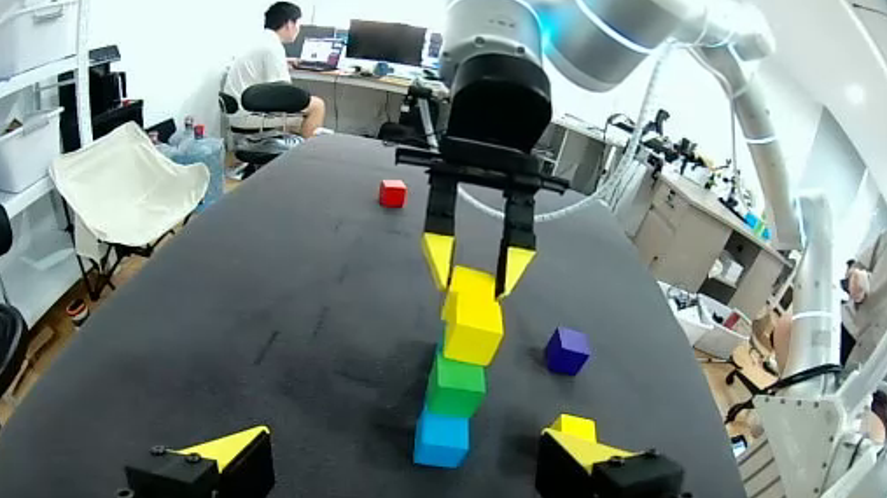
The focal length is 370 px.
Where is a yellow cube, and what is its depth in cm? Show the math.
Position in the image: (474, 334)
Edges: (470, 362), (478, 294)
Size in the image = √((478 - 470)² + (362 - 294)²) = 68 px
Real size ≈ 4.3 cm
Depth = focal length · real size / size in the image = 370 · 4.3 / 68 = 23.4 cm
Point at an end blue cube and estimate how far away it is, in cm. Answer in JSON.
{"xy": [443, 435], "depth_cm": 22.0}
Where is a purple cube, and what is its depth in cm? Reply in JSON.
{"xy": [567, 348], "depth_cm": 30.5}
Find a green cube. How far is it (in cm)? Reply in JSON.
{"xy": [453, 395], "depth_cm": 21.8}
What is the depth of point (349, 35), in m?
2.444
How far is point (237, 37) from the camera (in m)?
2.111
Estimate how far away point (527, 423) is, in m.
0.274
